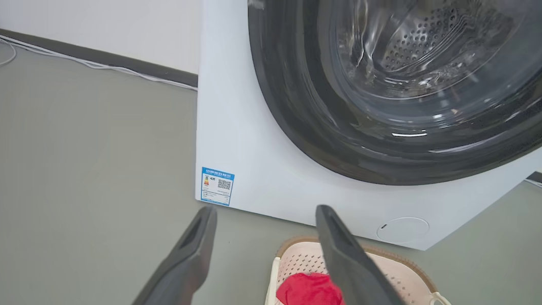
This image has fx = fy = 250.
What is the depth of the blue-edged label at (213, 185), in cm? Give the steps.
Actual span ~ 6.6 cm
Endpoints: (200, 183), (232, 189)
Span in pixels = sqrt((232 - 200)**2 + (189 - 183)**2) = 33 px
Depth = focal length * actual span / span in pixels = 250 * 6.6 / 33 = 50.0 cm
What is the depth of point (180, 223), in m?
0.52
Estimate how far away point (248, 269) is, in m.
0.50
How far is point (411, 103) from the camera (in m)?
0.38
